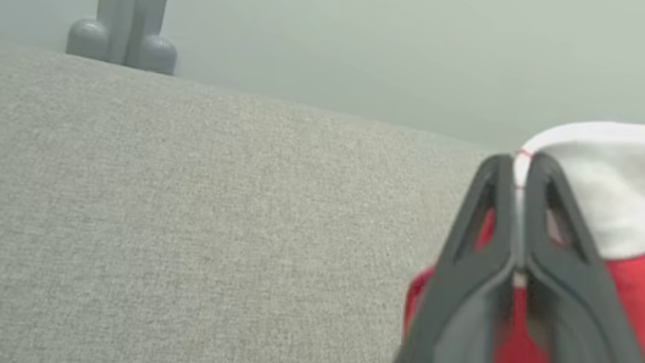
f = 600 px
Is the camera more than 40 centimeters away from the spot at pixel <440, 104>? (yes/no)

yes

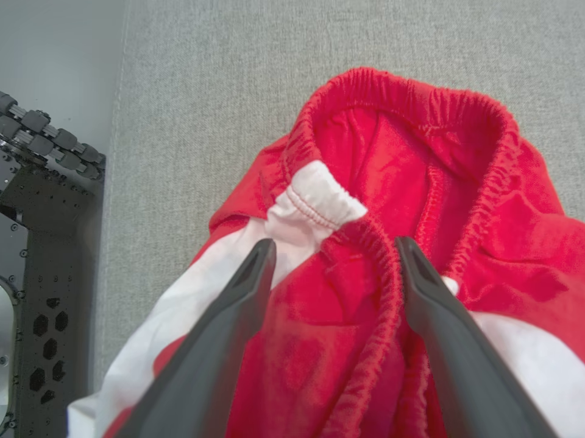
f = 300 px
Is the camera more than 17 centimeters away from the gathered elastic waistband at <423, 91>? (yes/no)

no

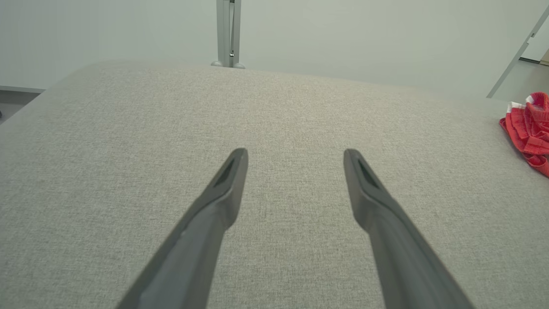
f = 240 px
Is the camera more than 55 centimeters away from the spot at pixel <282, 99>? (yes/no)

no

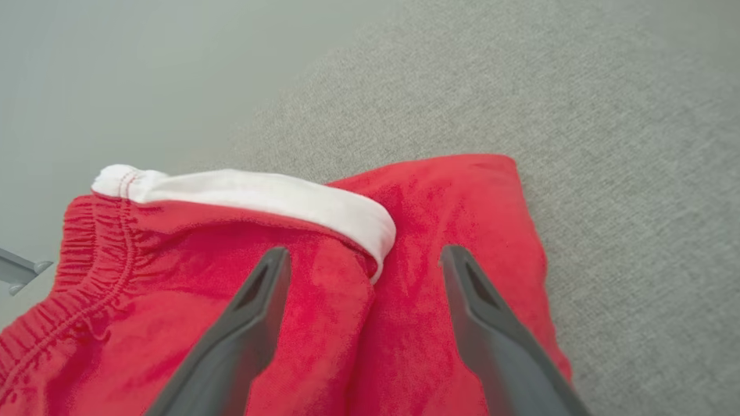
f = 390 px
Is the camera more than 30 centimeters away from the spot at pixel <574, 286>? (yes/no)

no

